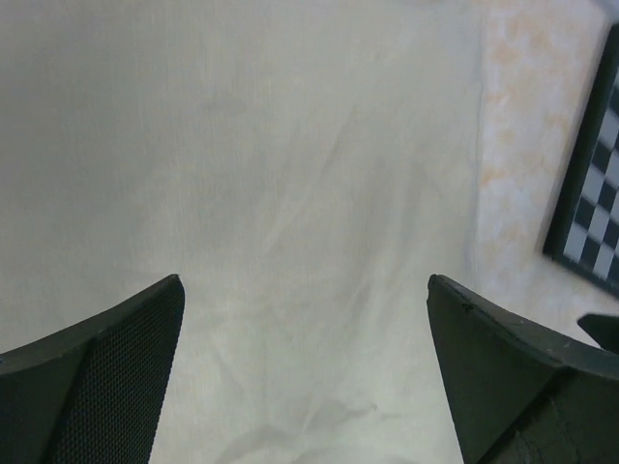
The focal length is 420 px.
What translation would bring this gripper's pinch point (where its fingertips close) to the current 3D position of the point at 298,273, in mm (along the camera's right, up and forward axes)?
(-7, -13, 178)

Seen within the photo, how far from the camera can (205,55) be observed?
27.7 centimetres

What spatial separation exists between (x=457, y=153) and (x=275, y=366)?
25.9 cm

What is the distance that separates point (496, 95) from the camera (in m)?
0.420

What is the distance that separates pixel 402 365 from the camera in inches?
15.37

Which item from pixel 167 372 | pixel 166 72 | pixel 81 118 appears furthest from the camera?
pixel 166 72

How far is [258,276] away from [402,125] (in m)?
0.182

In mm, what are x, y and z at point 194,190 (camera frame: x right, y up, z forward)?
(-77, 28, 281)

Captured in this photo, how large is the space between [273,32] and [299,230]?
14.6cm

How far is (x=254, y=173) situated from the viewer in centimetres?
30.1

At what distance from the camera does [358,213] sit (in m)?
0.349

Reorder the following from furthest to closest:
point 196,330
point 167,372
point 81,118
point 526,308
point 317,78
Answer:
point 526,308
point 317,78
point 196,330
point 81,118
point 167,372

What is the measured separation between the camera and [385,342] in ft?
1.236

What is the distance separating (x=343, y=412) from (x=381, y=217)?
0.562ft

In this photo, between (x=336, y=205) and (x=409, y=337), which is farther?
(x=409, y=337)

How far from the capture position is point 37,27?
0.755ft

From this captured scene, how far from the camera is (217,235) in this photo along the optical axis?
0.958 feet

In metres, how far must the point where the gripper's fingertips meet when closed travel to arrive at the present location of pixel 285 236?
0.171

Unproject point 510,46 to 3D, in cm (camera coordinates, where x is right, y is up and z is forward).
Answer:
(20.5, 18.9, 42.4)

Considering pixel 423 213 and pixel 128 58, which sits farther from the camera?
pixel 423 213

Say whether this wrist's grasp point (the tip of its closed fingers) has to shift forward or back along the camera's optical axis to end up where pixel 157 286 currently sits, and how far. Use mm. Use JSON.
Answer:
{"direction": "back", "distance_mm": 19}

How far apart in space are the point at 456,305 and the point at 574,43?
0.504 meters

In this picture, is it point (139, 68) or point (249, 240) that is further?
point (249, 240)

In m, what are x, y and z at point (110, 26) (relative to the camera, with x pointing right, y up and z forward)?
(-0.120, 0.124, 0.248)

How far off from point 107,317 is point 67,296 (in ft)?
0.581

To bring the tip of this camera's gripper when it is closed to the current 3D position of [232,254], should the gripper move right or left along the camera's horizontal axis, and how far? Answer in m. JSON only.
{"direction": "left", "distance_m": 0.054}

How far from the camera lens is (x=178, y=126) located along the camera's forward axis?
0.272 metres
